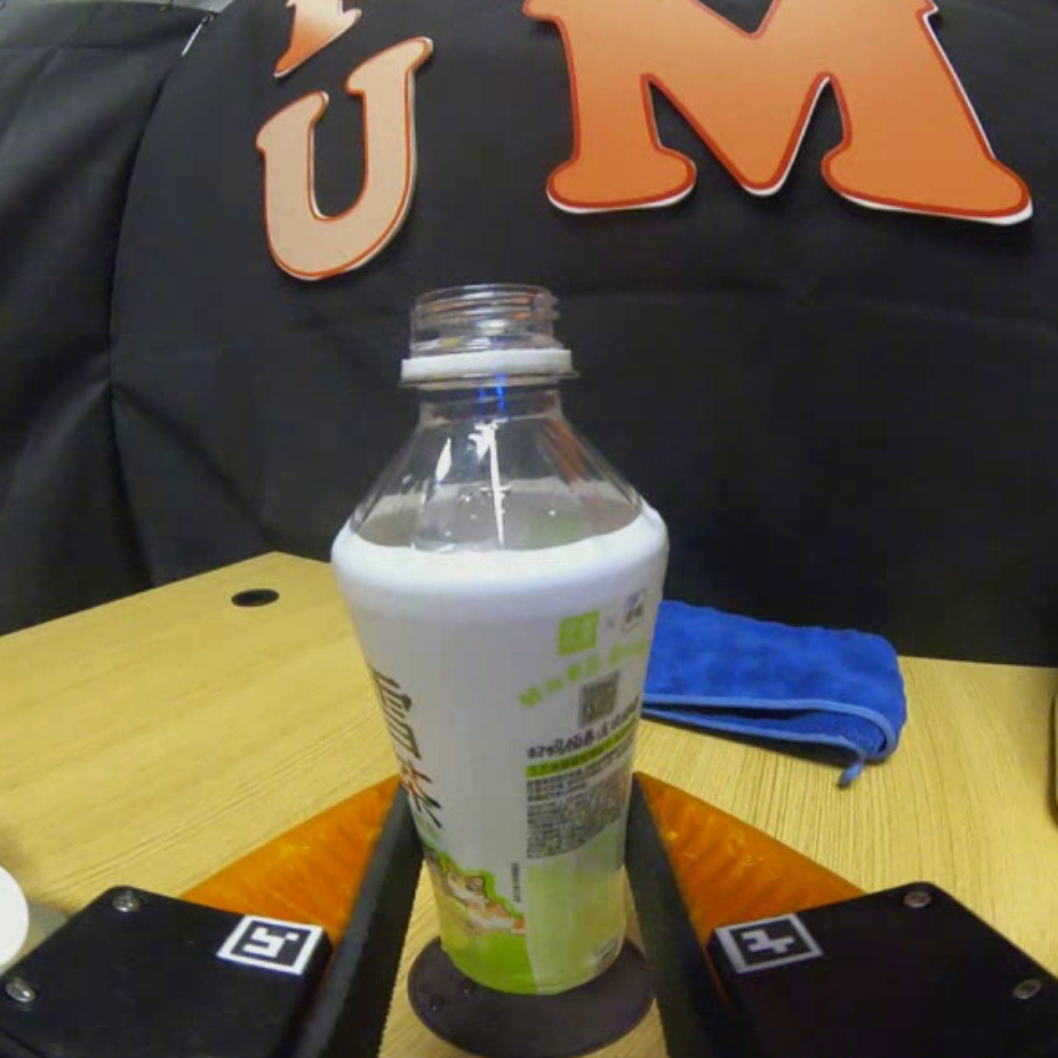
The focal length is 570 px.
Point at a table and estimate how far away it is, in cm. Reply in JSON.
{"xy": [114, 721], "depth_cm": 33.4}
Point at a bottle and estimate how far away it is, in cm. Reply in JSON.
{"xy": [508, 685], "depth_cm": 8.1}
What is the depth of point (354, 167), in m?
0.453
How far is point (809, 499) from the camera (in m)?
0.361
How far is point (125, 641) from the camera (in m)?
0.473
